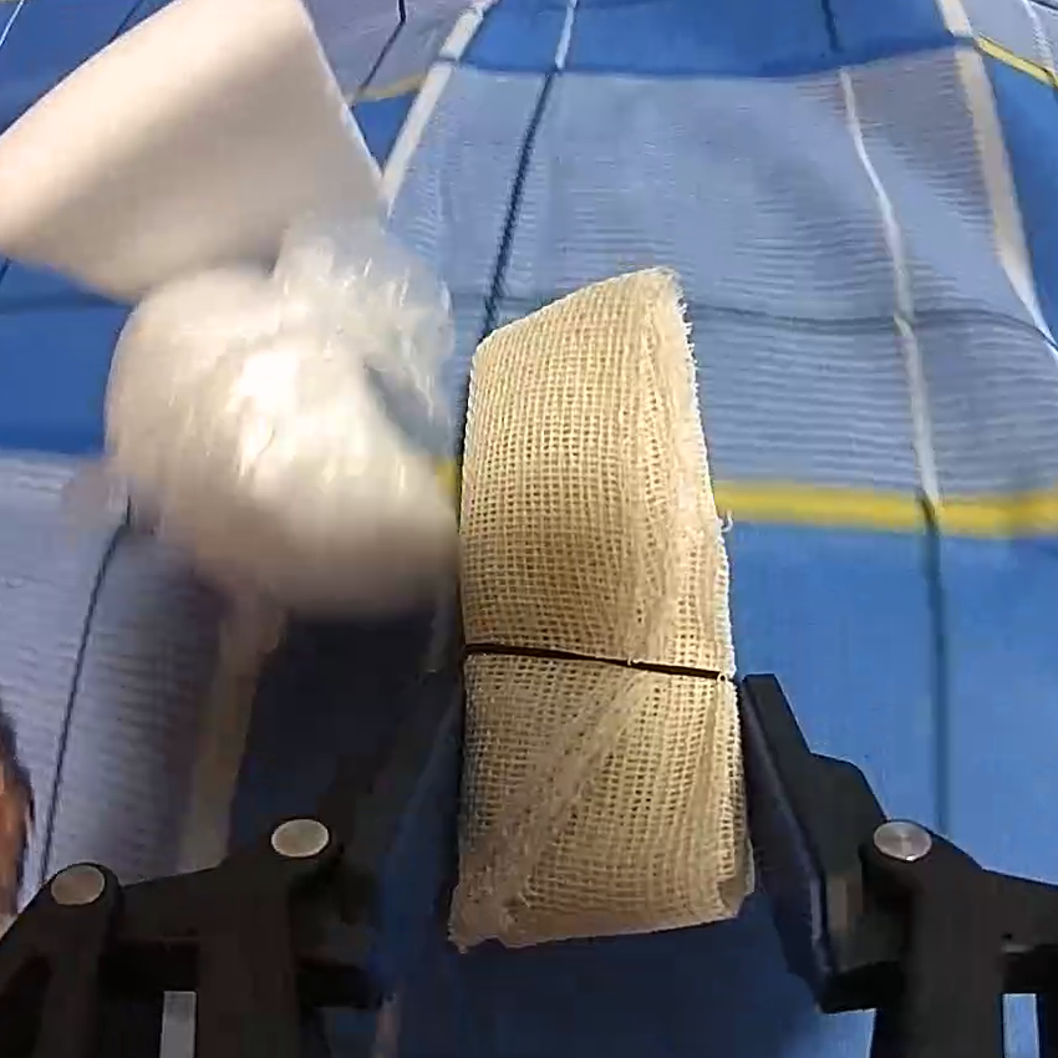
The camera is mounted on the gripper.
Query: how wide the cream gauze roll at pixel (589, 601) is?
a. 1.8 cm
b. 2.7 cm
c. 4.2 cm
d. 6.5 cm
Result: c. 4.2 cm
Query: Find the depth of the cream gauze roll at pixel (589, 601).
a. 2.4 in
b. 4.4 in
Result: b. 4.4 in
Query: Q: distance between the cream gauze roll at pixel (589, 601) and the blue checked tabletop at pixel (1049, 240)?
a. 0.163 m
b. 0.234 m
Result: a. 0.163 m
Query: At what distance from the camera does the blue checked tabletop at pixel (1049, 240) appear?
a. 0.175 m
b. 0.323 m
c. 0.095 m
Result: a. 0.175 m
